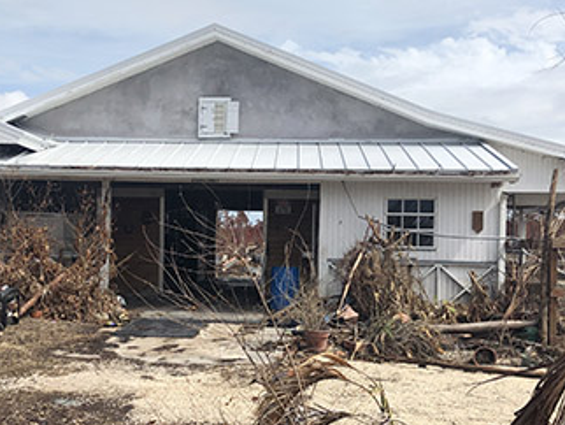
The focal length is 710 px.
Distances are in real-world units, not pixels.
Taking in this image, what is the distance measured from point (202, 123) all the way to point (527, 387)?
9.73 m

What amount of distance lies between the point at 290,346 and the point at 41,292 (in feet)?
32.2

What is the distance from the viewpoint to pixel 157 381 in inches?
336

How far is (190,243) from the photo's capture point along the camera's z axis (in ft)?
60.5

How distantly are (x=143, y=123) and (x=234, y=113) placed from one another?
2185mm

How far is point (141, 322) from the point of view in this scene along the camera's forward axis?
13.2 m

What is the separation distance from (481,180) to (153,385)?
813cm

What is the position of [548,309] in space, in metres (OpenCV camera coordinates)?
(3.98, 1.48, 11.15)

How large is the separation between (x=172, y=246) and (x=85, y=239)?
4545 millimetres

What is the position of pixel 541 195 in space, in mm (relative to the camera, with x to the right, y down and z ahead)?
(6806, -423, 19693)

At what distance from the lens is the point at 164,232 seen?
1818 cm

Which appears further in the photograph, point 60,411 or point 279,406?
point 60,411

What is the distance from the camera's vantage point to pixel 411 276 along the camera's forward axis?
12.3 metres

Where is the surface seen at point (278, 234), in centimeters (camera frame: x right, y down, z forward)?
(-13, 53, 1726)

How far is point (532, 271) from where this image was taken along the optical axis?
12.4 m

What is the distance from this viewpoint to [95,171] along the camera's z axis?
14.0m

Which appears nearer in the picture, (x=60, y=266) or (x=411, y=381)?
(x=411, y=381)

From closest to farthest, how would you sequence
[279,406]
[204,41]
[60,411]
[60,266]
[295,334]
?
[279,406], [60,411], [295,334], [60,266], [204,41]

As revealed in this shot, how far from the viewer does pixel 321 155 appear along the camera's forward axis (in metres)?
15.1

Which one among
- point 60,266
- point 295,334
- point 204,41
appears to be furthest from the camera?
point 204,41

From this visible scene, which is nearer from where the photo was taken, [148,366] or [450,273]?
[148,366]

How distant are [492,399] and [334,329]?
356 cm

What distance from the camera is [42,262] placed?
523 inches
